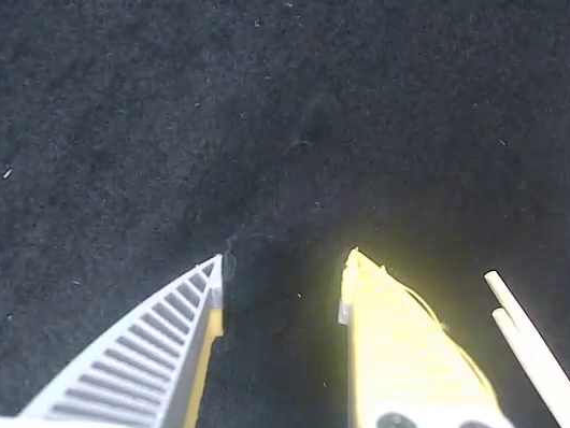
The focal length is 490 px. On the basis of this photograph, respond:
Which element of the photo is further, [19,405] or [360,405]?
[19,405]

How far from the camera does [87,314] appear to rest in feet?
0.489

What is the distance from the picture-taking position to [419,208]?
0.167 metres

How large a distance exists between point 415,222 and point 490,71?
6.1 cm

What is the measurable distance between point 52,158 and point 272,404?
103 mm

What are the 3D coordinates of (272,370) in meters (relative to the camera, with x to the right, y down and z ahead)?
(-0.004, 0.049, 0.156)

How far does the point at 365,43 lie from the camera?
0.169 metres

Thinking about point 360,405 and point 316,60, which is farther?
point 316,60

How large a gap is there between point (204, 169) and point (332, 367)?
0.249ft

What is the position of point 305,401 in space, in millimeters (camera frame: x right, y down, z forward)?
(7, 59, 157)

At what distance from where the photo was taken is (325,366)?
15.9 cm

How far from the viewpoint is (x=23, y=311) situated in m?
0.146

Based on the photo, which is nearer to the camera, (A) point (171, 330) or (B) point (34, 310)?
(A) point (171, 330)

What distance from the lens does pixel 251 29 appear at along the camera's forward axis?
0.163 m

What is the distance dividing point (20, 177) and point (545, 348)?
0.180 metres

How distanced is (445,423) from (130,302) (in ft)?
0.339

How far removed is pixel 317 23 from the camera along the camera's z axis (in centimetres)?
16.7

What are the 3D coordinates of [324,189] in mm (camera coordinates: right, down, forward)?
(13, -8, 163)

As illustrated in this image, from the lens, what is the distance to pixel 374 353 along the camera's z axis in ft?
0.317

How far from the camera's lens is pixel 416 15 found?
17.2 centimetres

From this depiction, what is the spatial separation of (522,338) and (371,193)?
0.071 metres
